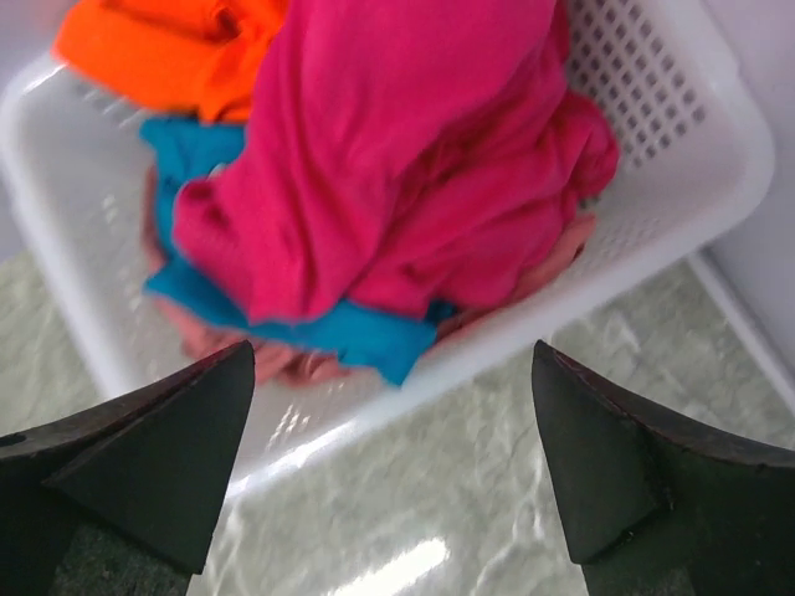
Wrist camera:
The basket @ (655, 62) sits 0.22 meters from the gripper's fingertips.
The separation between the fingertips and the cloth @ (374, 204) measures 0.07 meters.
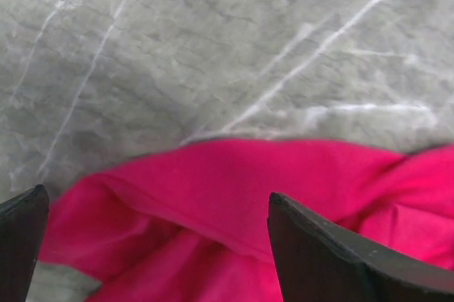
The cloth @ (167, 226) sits 0.04 meters from the gripper's fingertips.
